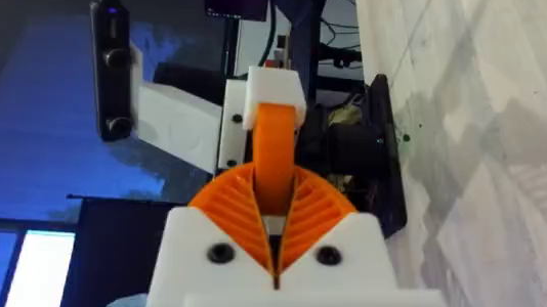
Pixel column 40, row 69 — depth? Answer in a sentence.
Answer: Seen from the camera, pixel column 40, row 69 lies at a depth of 2636 millimetres.
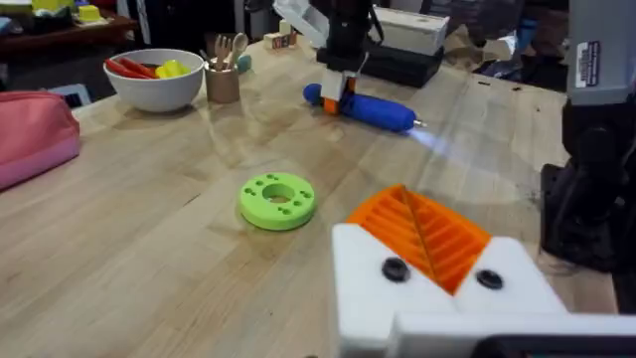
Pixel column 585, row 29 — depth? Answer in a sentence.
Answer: Seen from the camera, pixel column 585, row 29 lies at a depth of 355 millimetres.
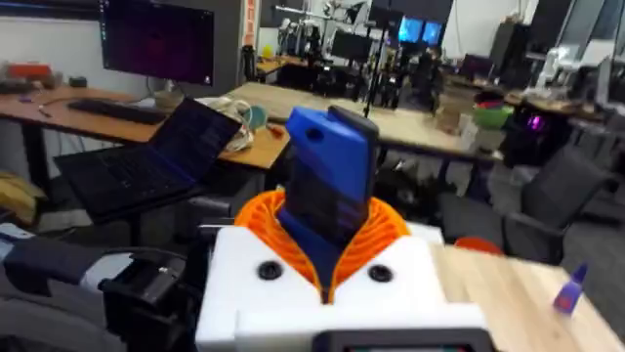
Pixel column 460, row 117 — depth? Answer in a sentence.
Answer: Seen from the camera, pixel column 460, row 117 lies at a depth of 1972 millimetres.
